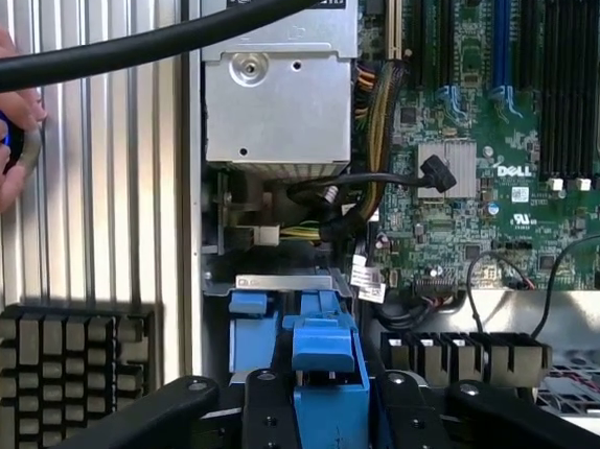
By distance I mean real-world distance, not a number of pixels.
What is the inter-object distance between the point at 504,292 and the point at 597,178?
0.11m

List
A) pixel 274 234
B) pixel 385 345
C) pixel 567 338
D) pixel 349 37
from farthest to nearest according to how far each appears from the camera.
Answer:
pixel 567 338
pixel 385 345
pixel 274 234
pixel 349 37

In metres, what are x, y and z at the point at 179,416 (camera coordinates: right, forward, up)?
(-0.027, 0.091, -0.043)

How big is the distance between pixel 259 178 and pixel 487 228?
18.9 centimetres

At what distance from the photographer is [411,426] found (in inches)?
3.34

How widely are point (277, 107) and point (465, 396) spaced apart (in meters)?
0.13

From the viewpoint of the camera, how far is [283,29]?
6.83 inches

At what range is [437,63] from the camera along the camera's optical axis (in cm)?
31.9

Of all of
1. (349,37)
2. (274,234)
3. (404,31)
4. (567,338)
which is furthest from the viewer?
(567,338)

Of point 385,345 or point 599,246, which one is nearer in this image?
point 385,345

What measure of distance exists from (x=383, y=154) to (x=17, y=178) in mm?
292

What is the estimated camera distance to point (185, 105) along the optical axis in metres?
0.34

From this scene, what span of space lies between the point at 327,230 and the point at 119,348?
0.20m

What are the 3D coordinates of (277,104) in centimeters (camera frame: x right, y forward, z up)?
(-1.0, 17.6, 5.1)

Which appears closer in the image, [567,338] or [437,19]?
[437,19]

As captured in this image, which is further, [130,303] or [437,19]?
[130,303]

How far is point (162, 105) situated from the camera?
346mm

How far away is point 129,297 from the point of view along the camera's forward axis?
351mm

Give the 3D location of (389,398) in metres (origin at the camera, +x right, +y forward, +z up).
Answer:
(0.021, 0.097, -0.042)

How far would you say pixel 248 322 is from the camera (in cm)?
19.0

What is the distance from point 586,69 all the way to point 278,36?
27.0 centimetres

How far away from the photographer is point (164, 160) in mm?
347

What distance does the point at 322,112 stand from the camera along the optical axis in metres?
0.18
